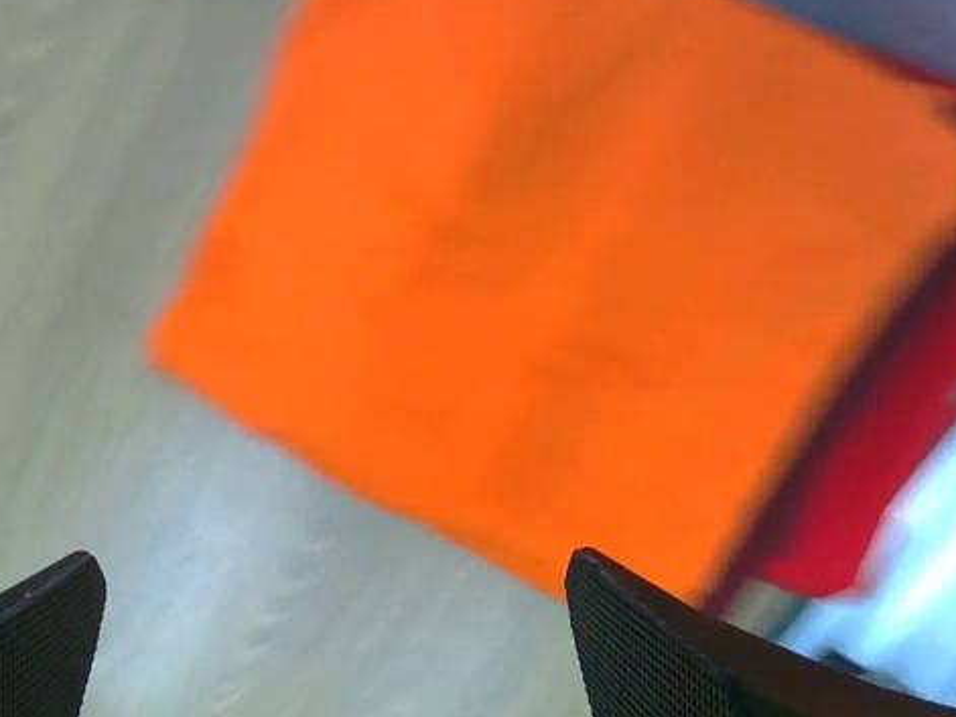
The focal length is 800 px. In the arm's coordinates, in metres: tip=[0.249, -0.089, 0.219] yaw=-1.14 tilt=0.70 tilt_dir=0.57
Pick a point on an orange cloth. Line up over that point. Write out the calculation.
Orange cloth: pixel (553, 246)
Where the gripper would land: (391, 444)
Offset right in the image ≈ 0.056 m
Offset up in the image ≈ 0.070 m
Image right, in the arm's axes = (cos(yaw), sin(yaw)) = (cos(-1.14), sin(-1.14)) = (0.418, -0.909)
Image up, in the arm's axes = (-sin(yaw), cos(yaw)) = (0.909, 0.418)
Move = offset right · image right + offset up · image up = 0.056 · (0.418, -0.909) + 0.070 · (0.909, 0.418) = (0.087, -0.022) m
Goal = tip + move = (0.249, -0.089) + (0.087, -0.022) = (0.336, -0.111) m
Distance to move = √(0.087² + (-0.022)²) = 0.090 m
Lined up before moving (within 0.02 m)? 0.090 ≥ 0.02, so no
